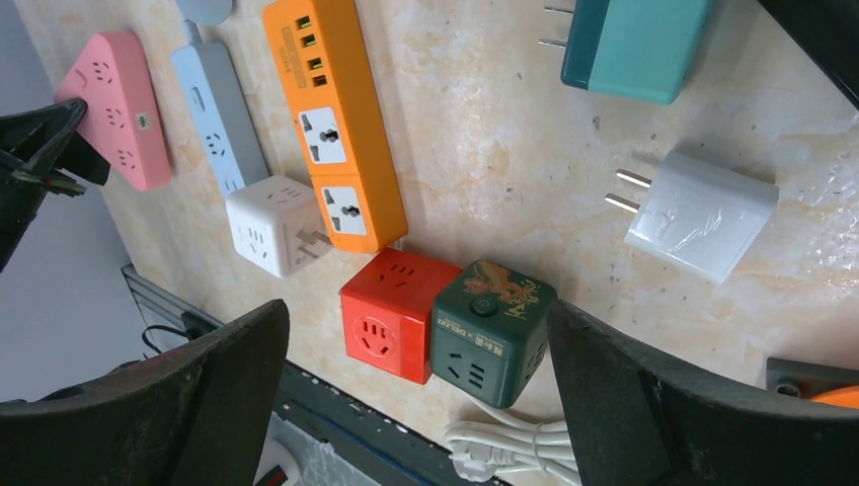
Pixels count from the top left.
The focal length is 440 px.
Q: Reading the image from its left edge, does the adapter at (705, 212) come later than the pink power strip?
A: yes
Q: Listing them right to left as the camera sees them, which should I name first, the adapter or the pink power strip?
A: the adapter
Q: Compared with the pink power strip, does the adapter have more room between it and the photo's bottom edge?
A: no
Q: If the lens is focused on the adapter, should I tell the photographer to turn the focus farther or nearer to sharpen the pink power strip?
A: farther
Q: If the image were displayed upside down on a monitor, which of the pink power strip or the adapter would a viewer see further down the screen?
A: the pink power strip
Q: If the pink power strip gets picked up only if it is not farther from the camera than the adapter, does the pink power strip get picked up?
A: no
